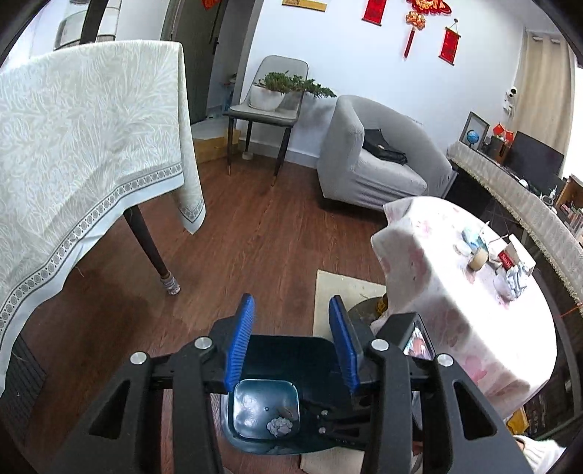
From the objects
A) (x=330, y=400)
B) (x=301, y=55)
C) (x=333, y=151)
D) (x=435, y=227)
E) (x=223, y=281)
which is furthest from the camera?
(x=301, y=55)

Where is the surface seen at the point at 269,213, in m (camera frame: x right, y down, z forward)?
(-0.114, -0.117, 1.155)

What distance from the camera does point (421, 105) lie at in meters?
1.307

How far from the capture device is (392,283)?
34.9 cm

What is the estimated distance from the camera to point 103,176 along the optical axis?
0.779ft

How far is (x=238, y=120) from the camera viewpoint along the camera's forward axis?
1.603 metres

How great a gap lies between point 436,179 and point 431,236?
104.7cm

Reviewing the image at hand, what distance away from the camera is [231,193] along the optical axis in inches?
48.42

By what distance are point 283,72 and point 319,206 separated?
96.1cm

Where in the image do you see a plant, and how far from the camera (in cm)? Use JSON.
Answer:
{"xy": [271, 96], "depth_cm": 115.4}

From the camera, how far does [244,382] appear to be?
0.520m

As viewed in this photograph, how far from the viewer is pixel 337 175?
112.8 centimetres

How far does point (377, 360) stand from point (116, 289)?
0.872 m

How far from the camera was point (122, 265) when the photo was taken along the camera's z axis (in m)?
0.703

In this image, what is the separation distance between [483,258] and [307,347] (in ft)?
1.198

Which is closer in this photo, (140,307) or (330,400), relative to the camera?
(330,400)

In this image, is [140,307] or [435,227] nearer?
[435,227]

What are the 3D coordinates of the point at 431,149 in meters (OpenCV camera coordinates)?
(0.848, -0.534, 1.124)

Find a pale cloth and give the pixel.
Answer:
(82,152)

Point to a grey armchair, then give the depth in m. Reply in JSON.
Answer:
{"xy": [370, 160], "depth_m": 1.092}

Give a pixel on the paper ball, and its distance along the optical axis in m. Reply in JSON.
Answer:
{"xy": [279, 427], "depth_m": 0.427}

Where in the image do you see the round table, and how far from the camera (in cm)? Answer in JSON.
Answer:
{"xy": [460, 315], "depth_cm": 20.1}
